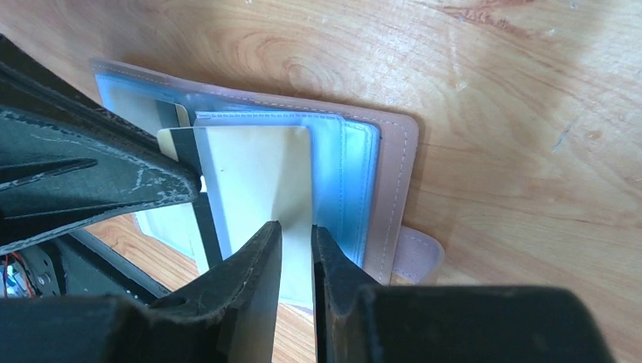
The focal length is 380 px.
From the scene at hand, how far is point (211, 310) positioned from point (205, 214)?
4.00 inches

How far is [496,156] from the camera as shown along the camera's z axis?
4.45 inches

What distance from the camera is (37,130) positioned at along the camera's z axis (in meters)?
0.112

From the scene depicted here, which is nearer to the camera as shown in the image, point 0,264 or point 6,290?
point 0,264

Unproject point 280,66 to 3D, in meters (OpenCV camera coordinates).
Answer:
(-0.015, -0.042, 0.137)

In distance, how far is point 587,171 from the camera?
103 millimetres

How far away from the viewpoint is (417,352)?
0.031 m

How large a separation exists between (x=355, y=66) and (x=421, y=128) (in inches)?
1.15

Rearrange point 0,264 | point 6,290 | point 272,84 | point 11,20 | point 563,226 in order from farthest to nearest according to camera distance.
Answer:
point 6,290
point 0,264
point 11,20
point 272,84
point 563,226

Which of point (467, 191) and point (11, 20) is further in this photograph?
point (11, 20)

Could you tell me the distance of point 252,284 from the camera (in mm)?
87

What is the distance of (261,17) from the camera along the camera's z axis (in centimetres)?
13.3

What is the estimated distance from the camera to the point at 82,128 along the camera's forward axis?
117 millimetres

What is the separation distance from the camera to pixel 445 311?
1.30 inches

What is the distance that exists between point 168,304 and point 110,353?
43 mm

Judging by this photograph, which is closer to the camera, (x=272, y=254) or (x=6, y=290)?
(x=272, y=254)

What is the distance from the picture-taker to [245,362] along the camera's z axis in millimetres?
75

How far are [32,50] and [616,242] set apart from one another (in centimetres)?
28.7

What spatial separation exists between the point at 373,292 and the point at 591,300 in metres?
0.116

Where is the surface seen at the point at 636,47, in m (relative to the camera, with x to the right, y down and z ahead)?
(0.073, -0.031, 0.089)

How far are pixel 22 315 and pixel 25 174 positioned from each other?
113 mm

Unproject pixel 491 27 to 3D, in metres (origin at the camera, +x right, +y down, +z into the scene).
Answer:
(0.045, -0.041, 0.101)

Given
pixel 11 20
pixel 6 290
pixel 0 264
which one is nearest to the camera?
pixel 11 20
